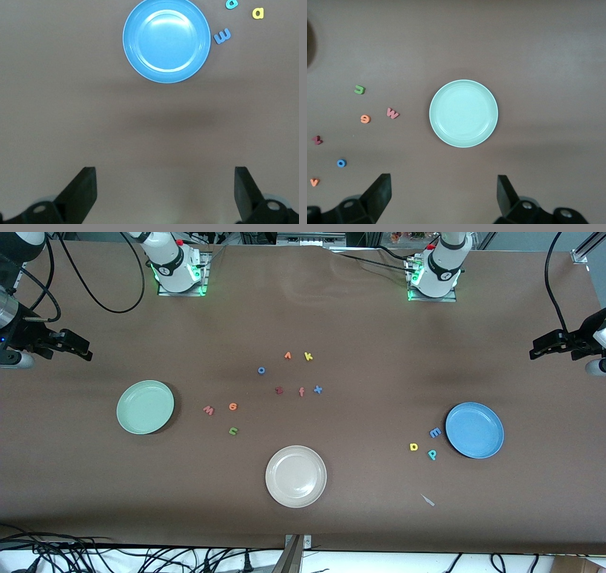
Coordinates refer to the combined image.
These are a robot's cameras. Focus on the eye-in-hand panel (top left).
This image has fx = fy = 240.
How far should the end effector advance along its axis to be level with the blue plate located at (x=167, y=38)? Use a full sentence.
The forward offset of the blue plate located at (x=167, y=38) from the gripper's fingertips along the gripper's axis is 395 millimeters.
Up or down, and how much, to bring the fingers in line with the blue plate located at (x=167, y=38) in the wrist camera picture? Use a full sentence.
In the gripper frame, the vertical correction needed to align with the blue plate located at (x=167, y=38) is 132 millimeters up.
